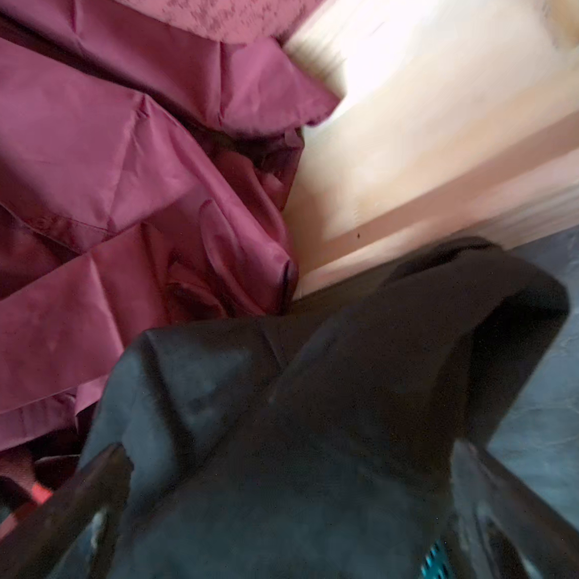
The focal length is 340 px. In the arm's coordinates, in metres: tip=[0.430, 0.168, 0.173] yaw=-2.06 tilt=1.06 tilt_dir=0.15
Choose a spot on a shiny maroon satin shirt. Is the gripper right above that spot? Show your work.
Shiny maroon satin shirt: pixel (55, 153)
Going straight down, the gripper lands at: (488, 426)
Gap right in the image ≈ -0.224 m
Gap up in the image ≈ 0.185 m
Image right, in the arm's axes = (cos(yaw), sin(yaw)) = (cos(-2.06), sin(-2.06)) = (-0.470, -0.883)
Image up, in the arm's axes = (-sin(yaw), cos(yaw)) = (0.883, -0.470)
Move = gap right * image right + gap up * image up = -0.224 * (-0.470, -0.883) + 0.185 * (0.883, -0.470) = (0.269, 0.111) m
Goal = tip + move = (0.430, 0.168) + (0.269, 0.111) = (0.699, 0.279) m
Distance to move = sqrt(0.269^2 + 0.111^2) = 0.291 m
Lined up (within 0.02 m)? 0.291 >= 0.02, so no
